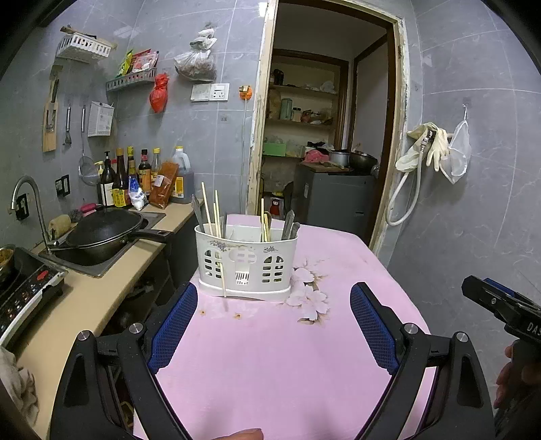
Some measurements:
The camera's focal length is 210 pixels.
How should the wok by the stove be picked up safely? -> Check that it isn't hot, then grip it firmly by its long handle and keep it level.
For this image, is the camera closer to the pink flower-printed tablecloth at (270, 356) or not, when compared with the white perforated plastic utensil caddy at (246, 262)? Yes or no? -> Yes
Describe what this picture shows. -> A kitchen with grey tiled walls, a counter with a pan and bottles on the left, and a covered table holding a container of utensils, with black gripper fingers in the foreground.
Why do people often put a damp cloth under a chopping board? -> It stops the board from sliding around while they cut.
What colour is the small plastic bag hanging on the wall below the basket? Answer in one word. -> Red
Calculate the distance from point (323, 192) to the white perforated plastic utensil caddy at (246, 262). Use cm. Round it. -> 108 centimeters
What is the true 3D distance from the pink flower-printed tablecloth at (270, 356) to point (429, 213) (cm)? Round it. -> 95 centimeters
